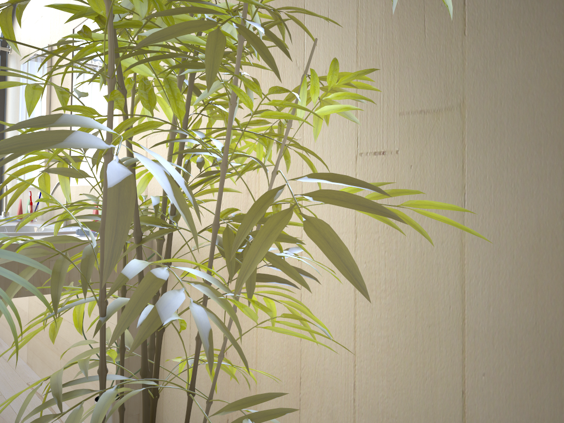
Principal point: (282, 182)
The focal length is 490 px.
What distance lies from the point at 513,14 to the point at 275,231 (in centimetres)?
66

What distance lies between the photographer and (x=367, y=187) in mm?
524

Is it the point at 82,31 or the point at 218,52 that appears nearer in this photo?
the point at 218,52

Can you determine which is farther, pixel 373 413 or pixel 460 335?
pixel 373 413

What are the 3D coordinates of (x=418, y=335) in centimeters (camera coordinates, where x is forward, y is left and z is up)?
(99, -28, -31)

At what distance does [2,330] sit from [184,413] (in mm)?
2080

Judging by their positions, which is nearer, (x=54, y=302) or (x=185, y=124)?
(x=54, y=302)

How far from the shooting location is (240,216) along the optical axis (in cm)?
69

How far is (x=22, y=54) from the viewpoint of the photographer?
351 centimetres

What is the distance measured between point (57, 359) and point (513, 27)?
2.33 m

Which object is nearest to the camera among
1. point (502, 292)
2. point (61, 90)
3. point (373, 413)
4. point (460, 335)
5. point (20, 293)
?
point (61, 90)

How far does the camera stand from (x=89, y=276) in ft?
2.02

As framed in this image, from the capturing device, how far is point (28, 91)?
2.49 ft

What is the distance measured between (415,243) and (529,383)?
0.31 meters

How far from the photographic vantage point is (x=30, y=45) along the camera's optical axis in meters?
0.53

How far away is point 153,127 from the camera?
0.67 metres

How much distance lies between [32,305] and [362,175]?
2.27 meters

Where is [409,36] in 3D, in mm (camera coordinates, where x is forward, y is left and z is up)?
(1028, -269, 308)

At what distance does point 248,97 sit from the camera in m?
0.59

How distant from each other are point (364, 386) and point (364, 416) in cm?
6

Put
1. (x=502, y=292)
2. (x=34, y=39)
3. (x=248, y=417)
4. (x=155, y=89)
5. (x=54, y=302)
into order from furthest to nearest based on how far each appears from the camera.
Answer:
(x=34, y=39), (x=155, y=89), (x=502, y=292), (x=248, y=417), (x=54, y=302)

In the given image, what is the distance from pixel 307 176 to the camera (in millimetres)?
558

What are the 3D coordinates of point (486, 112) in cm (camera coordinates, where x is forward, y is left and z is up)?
(90, -38, 13)
